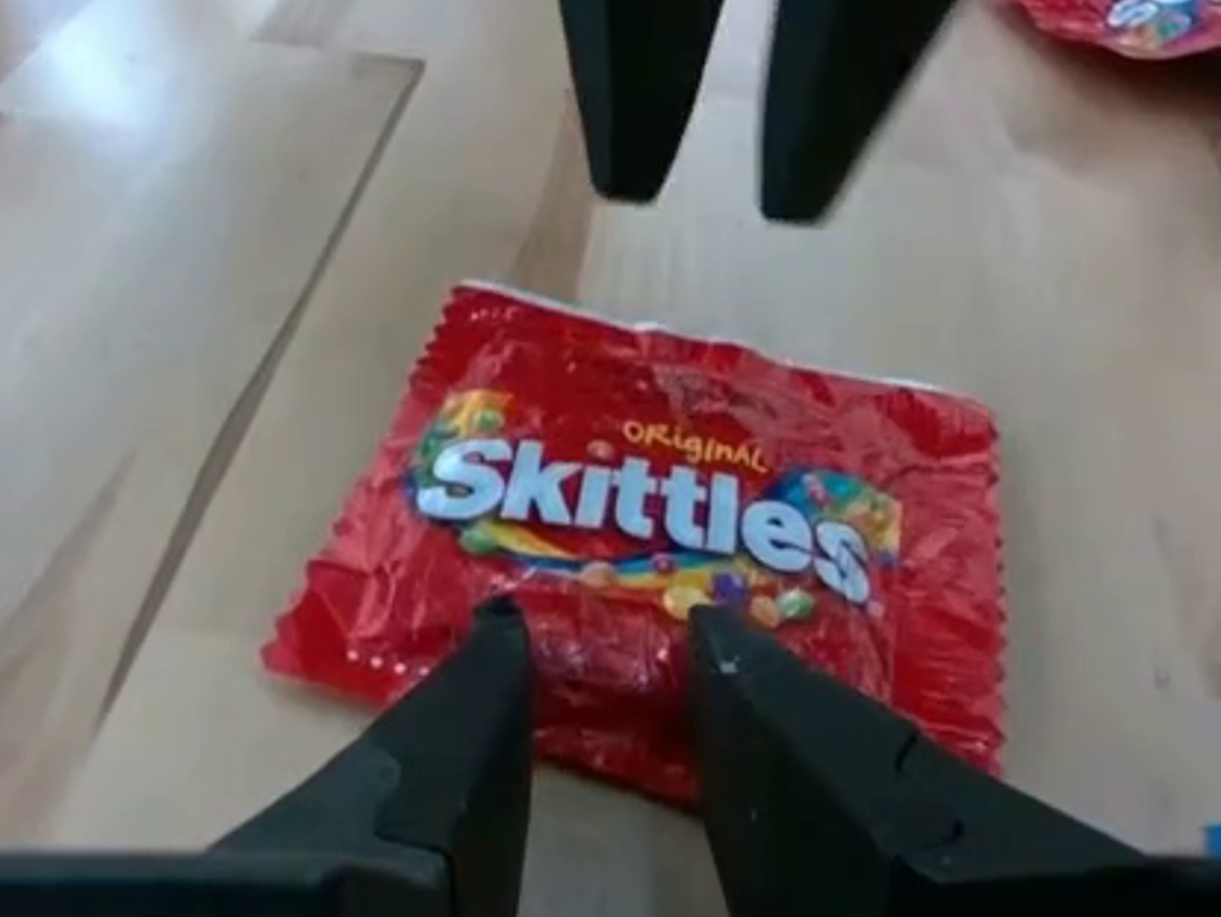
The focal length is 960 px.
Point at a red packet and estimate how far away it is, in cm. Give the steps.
Pixel: (623, 476)
Edge pixels: (353, 490), (1002, 641)
Apparent size = sqrt((1002 - 353)^2 + (641 - 490)^2) = 666 px
Real size ≈ 8.4 cm
Distance from the camera = focal length * real size / apparent size = 960 * 8.4 / 666 = 12.1 cm
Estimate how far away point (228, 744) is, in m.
0.108
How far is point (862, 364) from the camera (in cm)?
15.5
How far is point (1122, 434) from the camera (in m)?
0.147
